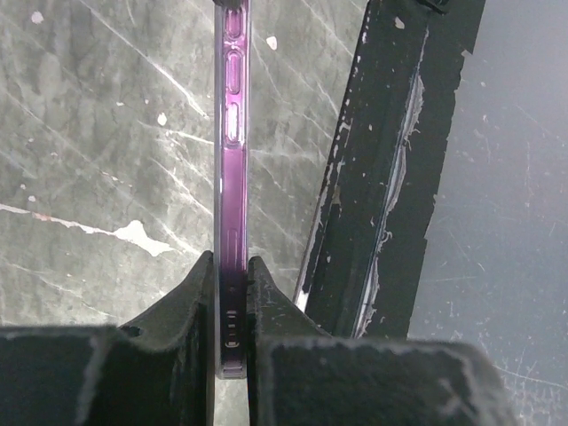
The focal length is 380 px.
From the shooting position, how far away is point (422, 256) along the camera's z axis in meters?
0.357

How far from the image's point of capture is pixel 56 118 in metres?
0.227

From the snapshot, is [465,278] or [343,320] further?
[465,278]

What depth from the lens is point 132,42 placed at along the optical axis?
24.8 cm

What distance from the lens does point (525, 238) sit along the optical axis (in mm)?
424

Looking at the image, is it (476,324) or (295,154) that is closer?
(295,154)

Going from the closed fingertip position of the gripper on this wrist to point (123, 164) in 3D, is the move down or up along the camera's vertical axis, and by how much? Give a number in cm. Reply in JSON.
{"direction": "up", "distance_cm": 5.0}

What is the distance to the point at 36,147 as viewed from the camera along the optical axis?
0.730 ft

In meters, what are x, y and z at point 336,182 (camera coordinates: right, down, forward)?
(0.042, -0.025, 0.319)

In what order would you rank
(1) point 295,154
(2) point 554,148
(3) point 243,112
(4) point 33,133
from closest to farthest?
(3) point 243,112
(4) point 33,133
(1) point 295,154
(2) point 554,148

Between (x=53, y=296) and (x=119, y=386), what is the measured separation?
0.769 ft

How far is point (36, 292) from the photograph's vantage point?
8.75 inches

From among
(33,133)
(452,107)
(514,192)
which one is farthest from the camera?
(514,192)

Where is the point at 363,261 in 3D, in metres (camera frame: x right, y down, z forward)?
(0.066, 0.041, 0.328)

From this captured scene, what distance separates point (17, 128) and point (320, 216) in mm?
219

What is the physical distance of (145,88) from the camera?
0.826 feet

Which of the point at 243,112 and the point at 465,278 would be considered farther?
the point at 465,278

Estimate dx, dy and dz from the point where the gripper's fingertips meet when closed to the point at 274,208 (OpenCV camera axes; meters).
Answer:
(0.011, -0.022, 0.147)

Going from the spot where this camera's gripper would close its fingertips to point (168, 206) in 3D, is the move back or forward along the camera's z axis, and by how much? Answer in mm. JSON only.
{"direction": "forward", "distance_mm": 110}

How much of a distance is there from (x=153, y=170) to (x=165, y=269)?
6.8 centimetres

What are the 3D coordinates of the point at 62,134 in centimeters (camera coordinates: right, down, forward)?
(-13.9, -4.9, 22.9)

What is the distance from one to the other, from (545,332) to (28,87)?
0.535 meters

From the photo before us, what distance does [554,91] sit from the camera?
445 millimetres

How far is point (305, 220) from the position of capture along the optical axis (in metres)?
0.307

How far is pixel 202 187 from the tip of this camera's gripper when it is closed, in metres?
0.133

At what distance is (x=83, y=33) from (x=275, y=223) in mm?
183

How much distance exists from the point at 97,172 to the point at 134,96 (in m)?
0.057
